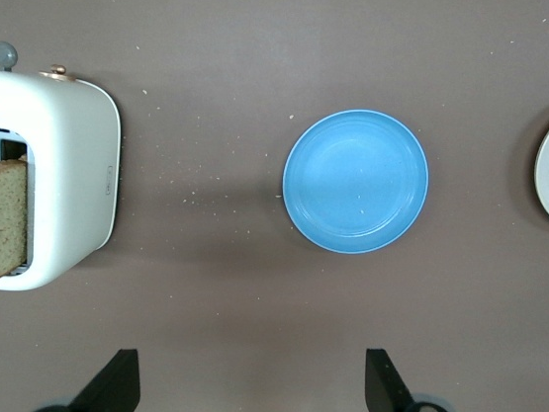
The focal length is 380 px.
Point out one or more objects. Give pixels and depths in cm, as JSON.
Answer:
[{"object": "blue plate", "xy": [356, 181], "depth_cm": 53.7}, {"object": "toaster", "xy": [67, 167], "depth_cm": 38.8}]

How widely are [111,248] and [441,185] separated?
487 mm

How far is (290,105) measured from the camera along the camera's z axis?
0.52 meters

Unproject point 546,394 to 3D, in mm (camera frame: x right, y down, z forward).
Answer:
(457, 317, 629)

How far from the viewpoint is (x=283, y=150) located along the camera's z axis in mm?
531

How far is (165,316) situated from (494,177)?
529mm

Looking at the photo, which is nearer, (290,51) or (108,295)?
(290,51)

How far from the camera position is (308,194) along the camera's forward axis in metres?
0.54

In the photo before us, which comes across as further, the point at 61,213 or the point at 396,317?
the point at 396,317

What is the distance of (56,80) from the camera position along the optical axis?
1.366 feet

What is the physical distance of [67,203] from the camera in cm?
39.3

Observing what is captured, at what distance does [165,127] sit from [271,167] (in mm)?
153

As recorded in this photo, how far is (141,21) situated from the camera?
491 millimetres

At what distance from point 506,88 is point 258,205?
1.229 feet

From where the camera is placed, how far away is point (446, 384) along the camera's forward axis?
62.3cm

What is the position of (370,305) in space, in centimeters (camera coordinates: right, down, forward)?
(14.8, 15.5, 58.8)

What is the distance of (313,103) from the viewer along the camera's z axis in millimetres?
517

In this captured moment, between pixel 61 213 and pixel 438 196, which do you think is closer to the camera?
pixel 61 213
